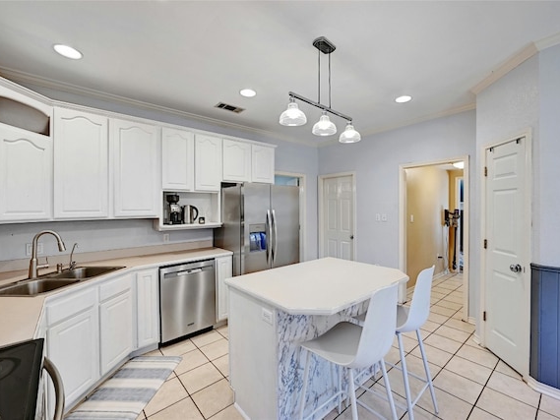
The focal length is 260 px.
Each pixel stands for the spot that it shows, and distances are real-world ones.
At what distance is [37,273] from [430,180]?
18.7 ft

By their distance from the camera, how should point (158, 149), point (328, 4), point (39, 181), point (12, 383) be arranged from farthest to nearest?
1. point (158, 149)
2. point (39, 181)
3. point (328, 4)
4. point (12, 383)

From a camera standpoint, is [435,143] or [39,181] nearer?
[39,181]

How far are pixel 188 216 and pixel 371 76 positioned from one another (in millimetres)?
2591

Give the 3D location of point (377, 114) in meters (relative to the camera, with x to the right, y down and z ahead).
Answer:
(1.30, -1.27, 3.44)

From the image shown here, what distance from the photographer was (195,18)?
5.69 feet

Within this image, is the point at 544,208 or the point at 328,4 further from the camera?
the point at 544,208

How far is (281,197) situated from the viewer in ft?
12.1

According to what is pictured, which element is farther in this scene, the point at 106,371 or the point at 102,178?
the point at 102,178

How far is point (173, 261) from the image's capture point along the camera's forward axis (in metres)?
2.77

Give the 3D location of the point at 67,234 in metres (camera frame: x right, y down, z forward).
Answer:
(-2.12, 0.25, 2.69)

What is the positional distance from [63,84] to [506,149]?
4.19m

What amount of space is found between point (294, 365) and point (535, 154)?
7.86 feet

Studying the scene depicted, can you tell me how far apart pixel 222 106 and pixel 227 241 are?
5.52 ft

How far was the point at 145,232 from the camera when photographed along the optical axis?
3.14 meters

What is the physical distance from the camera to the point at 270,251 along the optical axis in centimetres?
351

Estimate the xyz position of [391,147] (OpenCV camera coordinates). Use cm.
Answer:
(169, -95, 390)

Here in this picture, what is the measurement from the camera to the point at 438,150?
340 centimetres

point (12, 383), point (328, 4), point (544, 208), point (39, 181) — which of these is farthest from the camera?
point (39, 181)

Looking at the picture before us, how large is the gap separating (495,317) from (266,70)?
315 cm

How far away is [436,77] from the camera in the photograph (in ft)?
8.04

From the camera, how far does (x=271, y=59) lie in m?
2.19

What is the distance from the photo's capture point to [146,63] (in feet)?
7.43
